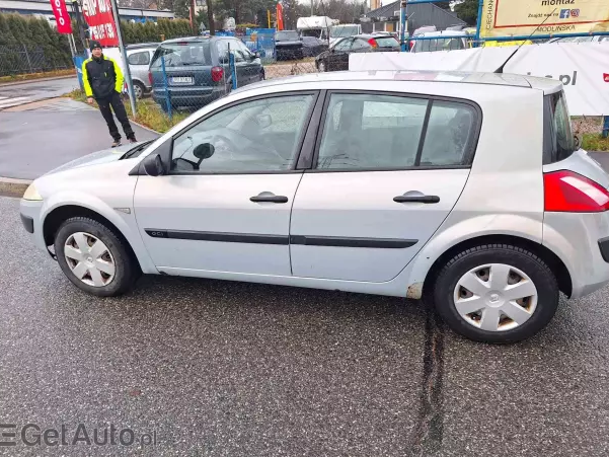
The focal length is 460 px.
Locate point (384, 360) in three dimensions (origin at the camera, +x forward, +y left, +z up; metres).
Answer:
(2.73, -0.47, -0.78)

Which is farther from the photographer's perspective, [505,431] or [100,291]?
[100,291]

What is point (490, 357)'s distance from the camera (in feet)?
8.89

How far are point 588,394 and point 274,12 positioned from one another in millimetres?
58573

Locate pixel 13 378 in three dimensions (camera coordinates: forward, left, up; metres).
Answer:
(2.70, 1.68, -0.87)

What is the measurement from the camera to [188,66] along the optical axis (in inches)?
382

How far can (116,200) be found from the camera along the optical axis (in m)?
3.20

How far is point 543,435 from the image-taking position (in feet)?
7.09

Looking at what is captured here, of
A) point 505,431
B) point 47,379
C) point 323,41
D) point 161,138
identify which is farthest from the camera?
point 323,41

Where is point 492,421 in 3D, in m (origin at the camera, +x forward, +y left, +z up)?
(2.26, -0.93, -0.95)

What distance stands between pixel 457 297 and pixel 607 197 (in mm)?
988

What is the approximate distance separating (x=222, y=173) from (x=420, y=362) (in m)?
1.68

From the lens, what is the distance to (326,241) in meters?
2.83

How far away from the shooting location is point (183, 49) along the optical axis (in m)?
9.86

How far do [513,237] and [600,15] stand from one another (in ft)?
21.5

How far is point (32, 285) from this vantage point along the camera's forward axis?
3818 mm

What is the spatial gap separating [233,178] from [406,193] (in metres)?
1.09

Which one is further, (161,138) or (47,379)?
(161,138)

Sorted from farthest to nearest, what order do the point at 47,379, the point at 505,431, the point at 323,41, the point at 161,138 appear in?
the point at 323,41 > the point at 161,138 > the point at 47,379 > the point at 505,431

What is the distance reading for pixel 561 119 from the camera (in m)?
2.71

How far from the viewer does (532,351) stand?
2737 mm

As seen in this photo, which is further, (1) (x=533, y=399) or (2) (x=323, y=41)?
(2) (x=323, y=41)

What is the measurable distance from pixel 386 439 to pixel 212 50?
915 cm
